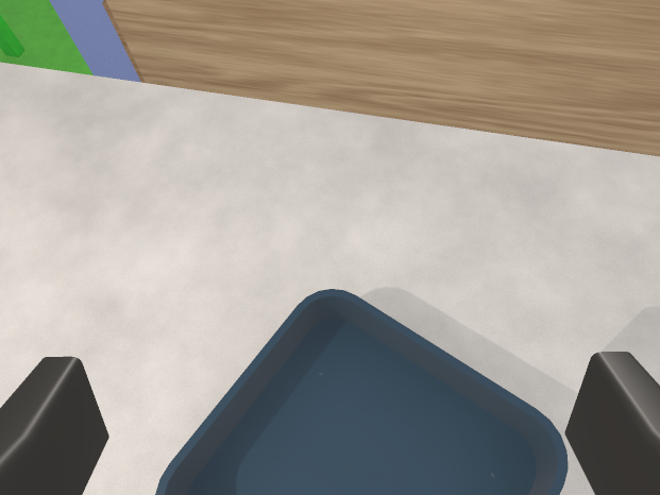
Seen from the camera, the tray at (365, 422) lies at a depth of 24.7 centimeters.
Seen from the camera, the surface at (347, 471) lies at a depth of 23.6 centimeters.
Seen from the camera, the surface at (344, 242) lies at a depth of 30.4 centimeters.
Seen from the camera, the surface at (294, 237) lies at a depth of 30.8 centimeters.
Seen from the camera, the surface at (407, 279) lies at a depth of 28.8 centimeters.
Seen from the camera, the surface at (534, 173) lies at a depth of 32.2 centimeters.
